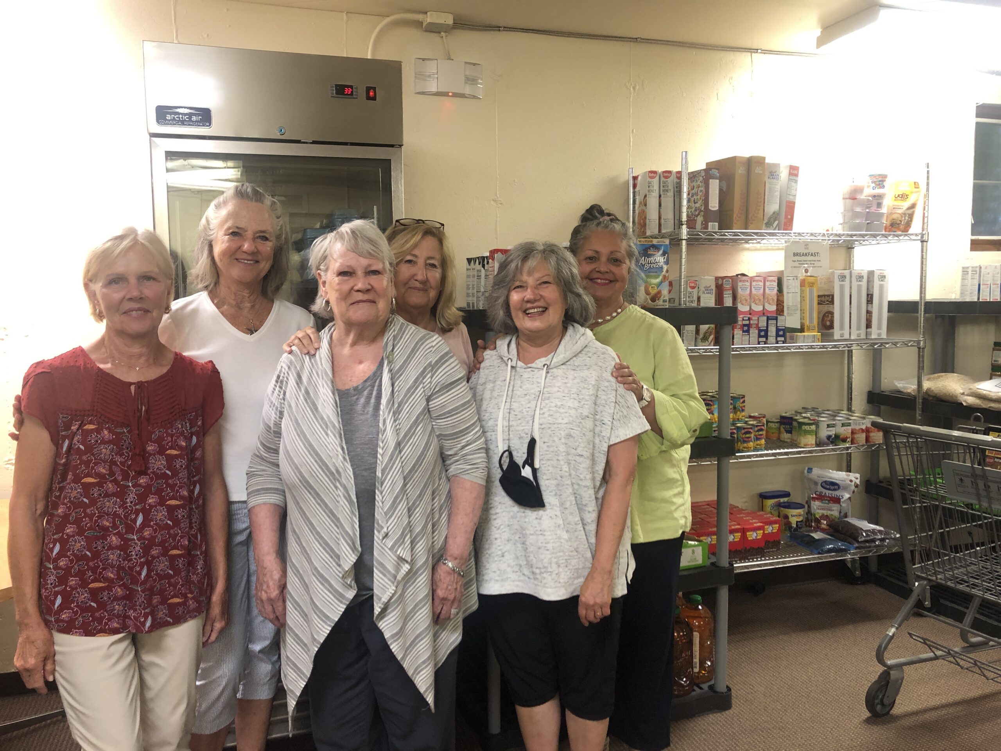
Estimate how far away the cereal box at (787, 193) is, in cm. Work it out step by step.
Edges: (790, 164), (785, 230)
Physical size ≈ 30.2 cm
Size in the image = √((790 - 785)² + (230 - 164)²) = 66 px
Focal length ≈ 730 px
Distance from the camera = focal length × physical size / size in the image = 730 × 30.2 / 66 = 334.0 cm
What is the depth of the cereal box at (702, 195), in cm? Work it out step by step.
Edges: (705, 168), (704, 229)
Physical size ≈ 26.9 cm
Size in the image = √((705 - 704)² + (229 - 168)²) = 61 px
Distance from the camera = focal length × physical size / size in the image = 730 × 26.9 / 61 = 321.9 cm
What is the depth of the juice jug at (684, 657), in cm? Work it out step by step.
Edges: (678, 606), (677, 697)
Physical size ≈ 32.5 cm
Size in the image = √((678 - 677)² + (697 - 606)²) = 91 px
Distance from the camera = focal length × physical size / size in the image = 730 × 32.5 / 91 = 260.7 cm
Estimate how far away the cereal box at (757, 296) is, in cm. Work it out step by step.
Edges: (757, 275), (756, 316)
Physical size ≈ 18.3 cm
Size in the image = √((757 - 756)² + (316 - 275)²) = 41 px
Distance from the camera = focal length × physical size / size in the image = 730 × 18.3 / 41 = 325.8 cm
